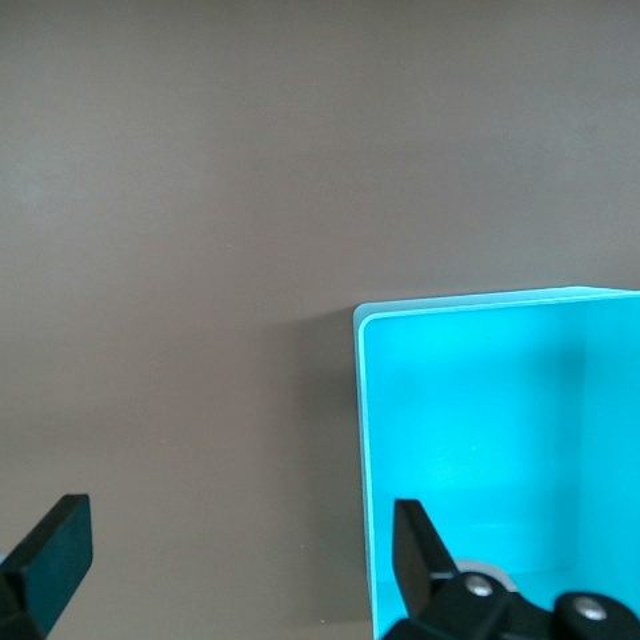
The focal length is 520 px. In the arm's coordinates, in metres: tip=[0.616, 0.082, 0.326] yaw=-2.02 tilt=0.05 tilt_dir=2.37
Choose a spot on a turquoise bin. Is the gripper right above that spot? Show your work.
Turquoise bin: at (515, 410)
Where the gripper would land: (271, 327)
Gap right in the image ≈ 0.239 m
Gap up in the image ≈ -0.087 m
Image right, in the arm's axes = (cos(yaw), sin(yaw)) = (cos(-2.02), sin(-2.02)) = (-0.434, -0.901)
Image up, in the arm's axes = (-sin(yaw), cos(yaw)) = (0.901, -0.434)
Move = gap right × image right + gap up × image up = 0.239 × (-0.434, -0.901) + (-0.087) × (0.901, -0.434) = (-0.182, -0.178) m
Goal = tip + move = (0.616, 0.082) + (-0.182, -0.178) = (0.434, -0.096) m
Length of the move = √((-0.182)² + (-0.178)²) = 0.255 m
Lined up (within 0.02 m)? 0.255 ≥ 0.02, so no
